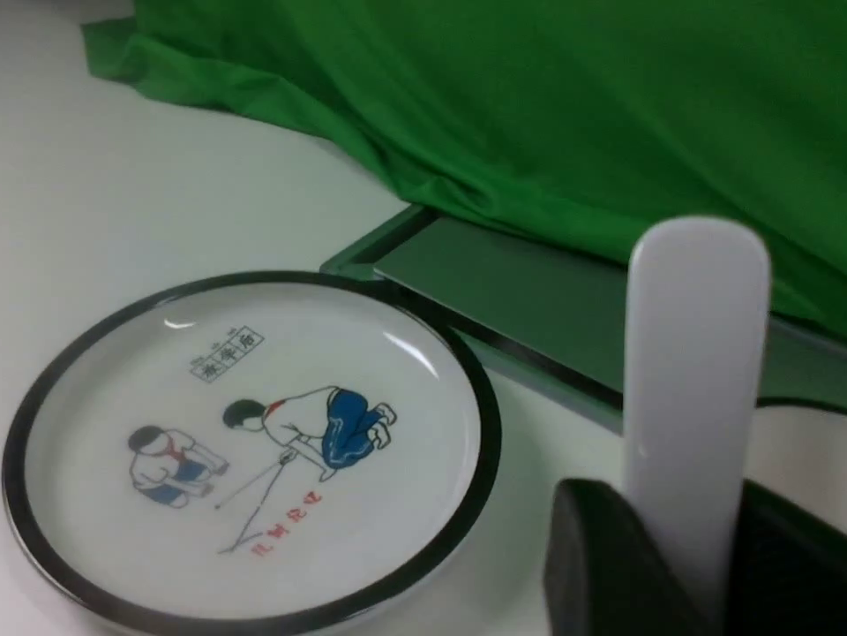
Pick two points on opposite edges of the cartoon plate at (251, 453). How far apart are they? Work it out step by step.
Real span ≈ 18.3 cm
Edge pixels: (3, 457), (498, 449)
Span in pixels = √((498 - 3)² + (457 - 449)²) = 495 px
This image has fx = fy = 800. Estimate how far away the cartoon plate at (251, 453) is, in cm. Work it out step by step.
Distance = focal length · real span / span in pixels = 800 · 18.3 / 495 = 29.6 cm
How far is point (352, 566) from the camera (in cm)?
27.2
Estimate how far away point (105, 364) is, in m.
0.350
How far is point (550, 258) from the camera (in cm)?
42.0
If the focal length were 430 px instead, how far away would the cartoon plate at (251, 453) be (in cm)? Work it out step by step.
Distance = focal length · real span / span in pixels = 430 · 18.3 / 495 = 15.9 cm
